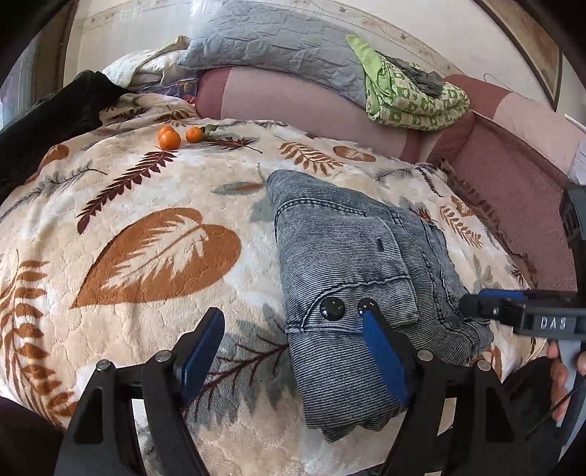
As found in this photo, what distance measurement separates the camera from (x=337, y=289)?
0.419 ft

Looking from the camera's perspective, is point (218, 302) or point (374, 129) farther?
point (374, 129)

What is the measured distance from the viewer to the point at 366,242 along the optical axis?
15.5cm

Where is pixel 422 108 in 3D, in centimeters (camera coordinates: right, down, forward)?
(40.4, -44.2, 50.2)

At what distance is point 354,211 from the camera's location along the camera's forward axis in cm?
19.1

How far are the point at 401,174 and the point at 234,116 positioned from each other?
0.49 metres

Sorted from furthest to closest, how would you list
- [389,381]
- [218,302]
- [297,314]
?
[218,302]
[297,314]
[389,381]

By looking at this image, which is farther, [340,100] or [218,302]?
[340,100]

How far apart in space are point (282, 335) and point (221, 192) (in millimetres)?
187

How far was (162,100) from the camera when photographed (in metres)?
0.46

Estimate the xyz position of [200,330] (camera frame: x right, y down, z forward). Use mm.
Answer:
(-40, 34, 87)

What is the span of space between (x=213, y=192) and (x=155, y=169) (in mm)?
110

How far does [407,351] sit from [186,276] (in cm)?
15.3

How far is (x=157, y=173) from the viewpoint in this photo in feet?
0.83

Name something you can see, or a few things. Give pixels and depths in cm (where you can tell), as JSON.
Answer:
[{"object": "pink bolster", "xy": [293, 106], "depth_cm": 56.3}, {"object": "grey quilted pillow", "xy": [271, 44]}, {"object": "green patterned cloth", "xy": [410, 99], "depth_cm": 47.0}]

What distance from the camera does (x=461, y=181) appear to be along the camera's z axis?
0.59 meters

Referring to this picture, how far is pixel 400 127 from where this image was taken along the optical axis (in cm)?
61.7

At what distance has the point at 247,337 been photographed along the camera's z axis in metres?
0.14
